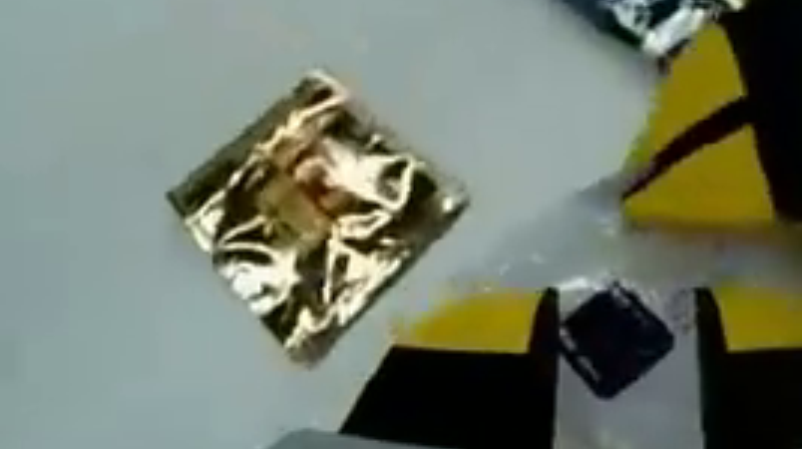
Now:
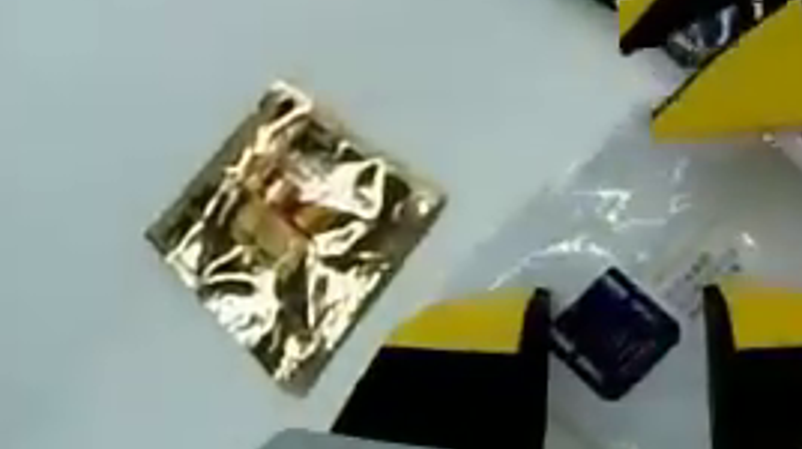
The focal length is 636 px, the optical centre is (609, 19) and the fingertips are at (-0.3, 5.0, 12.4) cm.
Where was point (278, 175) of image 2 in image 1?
[307, 157]
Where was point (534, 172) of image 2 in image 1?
[552, 186]
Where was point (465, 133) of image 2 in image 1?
[492, 142]
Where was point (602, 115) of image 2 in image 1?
[614, 147]
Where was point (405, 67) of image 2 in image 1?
[439, 76]
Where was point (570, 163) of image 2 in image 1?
[585, 183]
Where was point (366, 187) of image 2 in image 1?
[393, 179]
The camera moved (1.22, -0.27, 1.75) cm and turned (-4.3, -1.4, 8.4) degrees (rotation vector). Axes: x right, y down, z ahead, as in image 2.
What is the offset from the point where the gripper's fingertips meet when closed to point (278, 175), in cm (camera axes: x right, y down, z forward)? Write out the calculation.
In image 1: (307, 157)
Lens distortion: too large to triangulate
Depth ≈ 14.5 cm
Right of the camera ≈ -8.6 cm
Down from the camera ≈ 4.0 cm
From the fingertips = (right, down, depth) - fingertips = (-8.6, 4.0, 14.5) - (-0.3, 5.0, 12.4) = (-8.3, -1.0, 2.1) cm
Between the fingers? no
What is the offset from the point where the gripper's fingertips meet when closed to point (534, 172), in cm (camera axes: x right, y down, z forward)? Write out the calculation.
In image 1: (552, 186)
Lens distortion: small
Without the rotation = (552, 186) rotated by (4.3, 1.4, -8.4) degrees = (589, 141)
Parallax in x = 589 - 534 = 55 px
Pixels from centre = 589 - 609 = -20 px
Depth = (focal length × move right - pixels from centre × move ahead) / parallax = (636 × 1.22 - (-20) × 1.75) / 55 = (775.92 - (-35)) / 55 = 810.92 / 55 = 14.7 cm
Right of the camera = (x - centre x) × depth / focal length = (534 - 609) × 14.7 / 636 = -1.7 cm
Down from the camera = (y - centre y) × depth / focal length = (172 - 19) × 14.7 / 636 = 3.5 cm
From the fingertips = (right, down, depth) - fingertips = (-1.7, 3.5, 14.7) - (-0.3, 5.0, 12.4) = (-1.4, -1.5, 2.3) cm
Between the fingers? no
